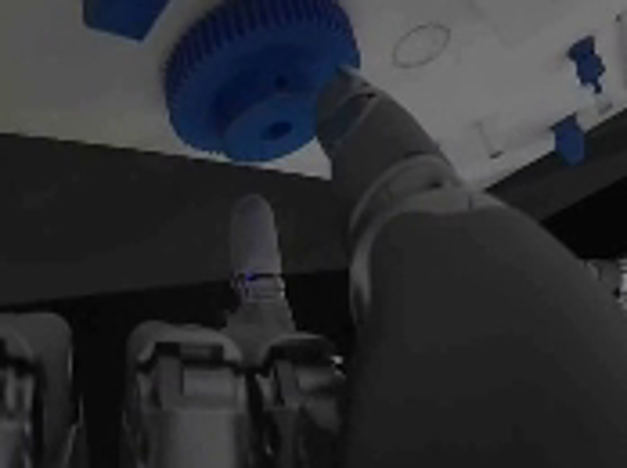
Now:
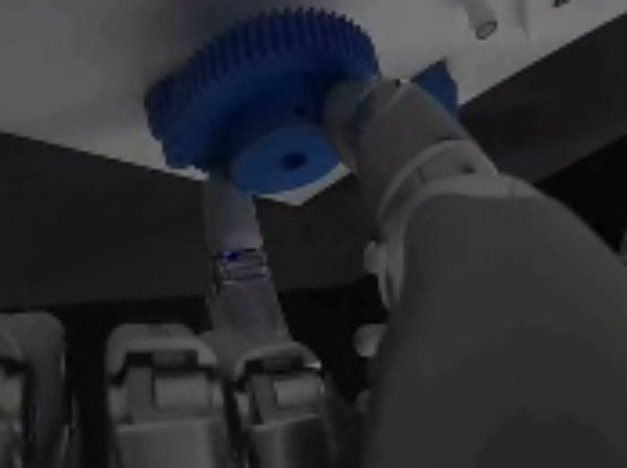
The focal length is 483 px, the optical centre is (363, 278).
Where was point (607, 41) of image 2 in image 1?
out of view
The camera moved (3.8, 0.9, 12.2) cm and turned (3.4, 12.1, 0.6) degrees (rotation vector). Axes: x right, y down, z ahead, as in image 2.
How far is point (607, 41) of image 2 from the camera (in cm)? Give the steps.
Match in image 1: out of view, so can't triangulate
Depth by eye ≈ 27.5 cm
